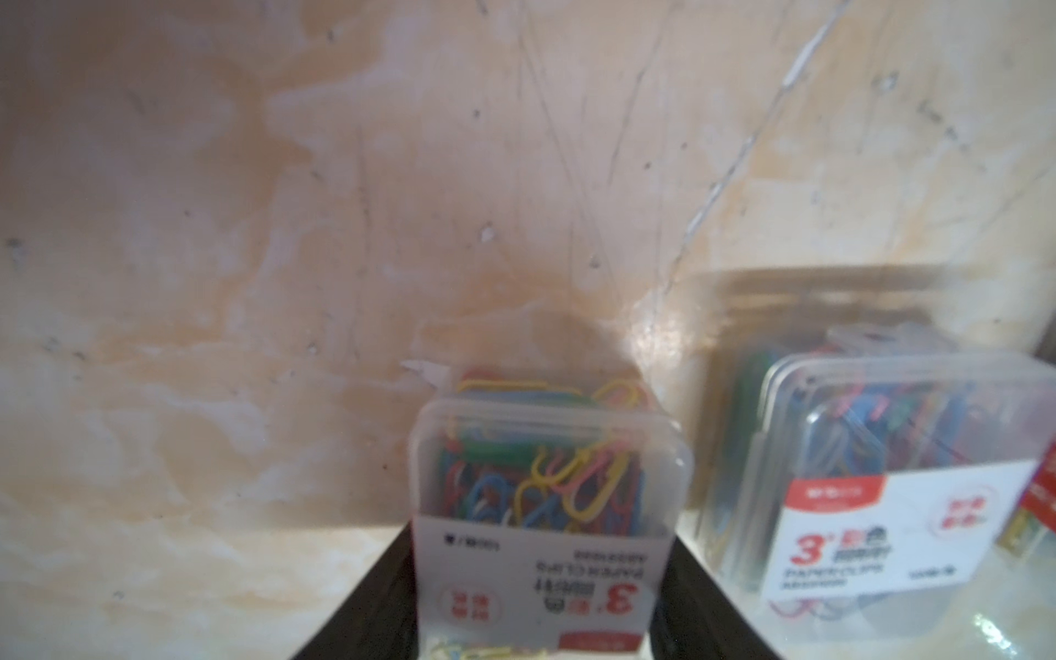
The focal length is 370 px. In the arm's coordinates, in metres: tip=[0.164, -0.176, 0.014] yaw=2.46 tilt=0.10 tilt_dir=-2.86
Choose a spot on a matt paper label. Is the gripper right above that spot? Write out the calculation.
Matt paper label: pixel (504, 585)
Where the gripper would land: (534, 536)
Error right in the image: about -0.008 m
Error up in the image: about 0.008 m, after correcting for the viewing angle (in raw pixels, the point is below the landing spot)
Image right, in the arm's axes = (cos(yaw), sin(yaw)) = (cos(2.46), sin(2.46)) = (-0.777, 0.630)
Image up, in the arm's axes = (-sin(yaw), cos(yaw)) = (-0.630, -0.777)
Move = error right * image right + error up * image up = -0.008 * (-0.777, 0.630) + 0.008 * (-0.630, -0.777) = (0.001, -0.011) m
Target = tip + move = (0.164, -0.176) + (0.001, -0.011) = (0.165, -0.187) m
Length of the move = sqrt(0.001^2 + (-0.011)^2) = 0.011 m
Lined up (within 0.02 m)? 0.011 < 0.02, so yes
